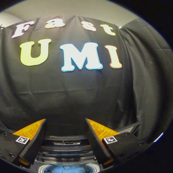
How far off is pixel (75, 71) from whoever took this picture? 64.0 centimeters
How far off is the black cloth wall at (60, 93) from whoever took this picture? 62.7 centimeters
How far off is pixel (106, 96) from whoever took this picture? 73.7 centimeters
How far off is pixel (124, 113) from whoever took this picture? 83.2 centimeters
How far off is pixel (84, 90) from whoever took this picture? 66.9 centimeters
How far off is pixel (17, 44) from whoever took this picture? 45.5 centimeters
